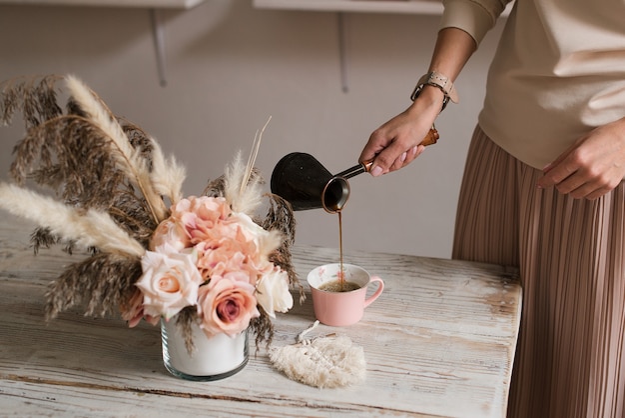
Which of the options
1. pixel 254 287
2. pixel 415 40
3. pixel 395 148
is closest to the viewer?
pixel 254 287

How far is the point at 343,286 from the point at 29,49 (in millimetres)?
2055

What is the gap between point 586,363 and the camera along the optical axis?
133 centimetres

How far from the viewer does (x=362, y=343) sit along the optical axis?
118cm

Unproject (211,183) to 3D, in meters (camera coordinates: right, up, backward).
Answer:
(-0.16, 0.04, -1.18)

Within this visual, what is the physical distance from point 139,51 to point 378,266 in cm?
166

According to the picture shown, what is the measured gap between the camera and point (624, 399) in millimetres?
1342

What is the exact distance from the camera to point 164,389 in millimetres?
1060

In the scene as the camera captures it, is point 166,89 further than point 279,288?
Yes

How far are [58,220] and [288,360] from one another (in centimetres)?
39

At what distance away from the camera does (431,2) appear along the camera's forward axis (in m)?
2.20

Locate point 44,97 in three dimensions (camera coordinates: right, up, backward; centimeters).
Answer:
(-36, 15, -99)

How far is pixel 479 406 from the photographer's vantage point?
1.02 metres

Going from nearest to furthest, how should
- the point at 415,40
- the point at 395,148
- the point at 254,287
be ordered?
the point at 254,287
the point at 395,148
the point at 415,40

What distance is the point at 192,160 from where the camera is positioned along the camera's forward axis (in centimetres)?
286

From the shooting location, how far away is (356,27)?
2.50 m

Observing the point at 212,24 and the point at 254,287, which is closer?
the point at 254,287

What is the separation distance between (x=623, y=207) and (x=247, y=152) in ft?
5.68

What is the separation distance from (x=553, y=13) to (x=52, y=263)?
1.04 metres

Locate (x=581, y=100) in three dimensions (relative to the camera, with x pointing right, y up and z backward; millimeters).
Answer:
(458, 185, -1259)

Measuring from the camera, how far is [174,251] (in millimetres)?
993

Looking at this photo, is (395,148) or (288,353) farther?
(395,148)

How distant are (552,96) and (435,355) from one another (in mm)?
501
